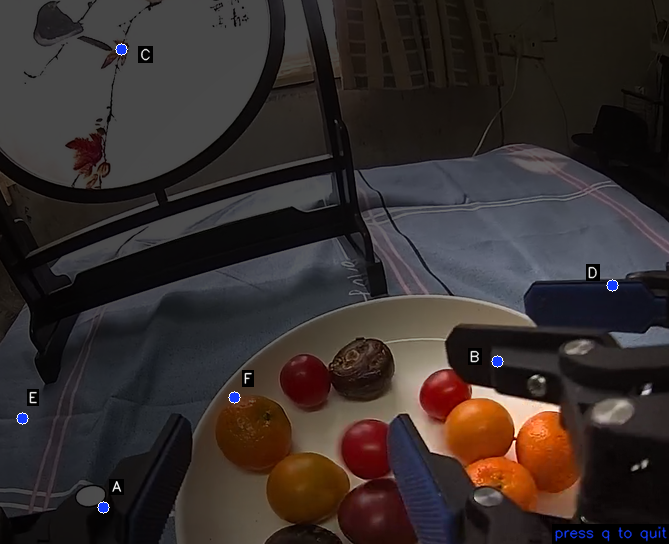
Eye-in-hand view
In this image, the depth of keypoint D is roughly 10.9 centimetres.
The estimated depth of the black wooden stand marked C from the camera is 24.7 centimetres.
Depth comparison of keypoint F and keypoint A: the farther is keypoint F.
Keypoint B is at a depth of 8.9 centimetres.
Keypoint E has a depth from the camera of 24.3 centimetres.
